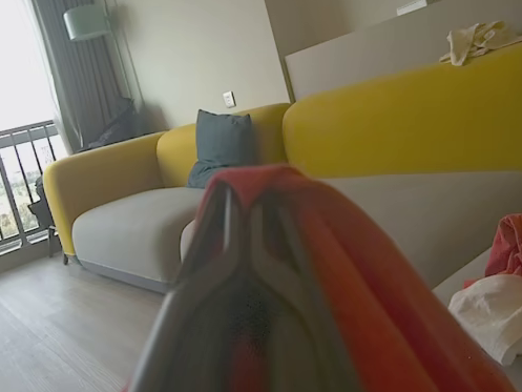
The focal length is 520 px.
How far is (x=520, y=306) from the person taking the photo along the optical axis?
575mm

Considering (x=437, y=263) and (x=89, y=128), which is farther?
(x=89, y=128)

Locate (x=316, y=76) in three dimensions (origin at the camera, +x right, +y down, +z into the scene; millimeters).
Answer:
(240, -523, 2217)

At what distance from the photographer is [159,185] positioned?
3.00 m

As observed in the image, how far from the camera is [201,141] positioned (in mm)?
2441

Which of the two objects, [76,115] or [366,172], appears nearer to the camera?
[366,172]

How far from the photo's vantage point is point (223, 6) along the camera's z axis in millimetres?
2628

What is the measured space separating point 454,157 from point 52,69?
305.9 cm

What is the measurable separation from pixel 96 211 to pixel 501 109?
2.03 metres

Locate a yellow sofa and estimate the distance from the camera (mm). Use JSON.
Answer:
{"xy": [430, 118], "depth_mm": 1544}

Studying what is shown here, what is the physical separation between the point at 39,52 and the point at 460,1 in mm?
3105

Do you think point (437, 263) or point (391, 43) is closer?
point (437, 263)

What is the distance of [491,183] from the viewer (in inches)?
49.35

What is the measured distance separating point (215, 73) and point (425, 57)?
1.37 meters

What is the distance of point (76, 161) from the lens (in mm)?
2880

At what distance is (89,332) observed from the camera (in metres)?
2.04

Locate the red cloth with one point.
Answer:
(420, 391)

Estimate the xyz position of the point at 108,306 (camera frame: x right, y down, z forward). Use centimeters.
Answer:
(-65.5, 46.8, 227.9)

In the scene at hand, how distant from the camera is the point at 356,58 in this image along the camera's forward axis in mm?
2012
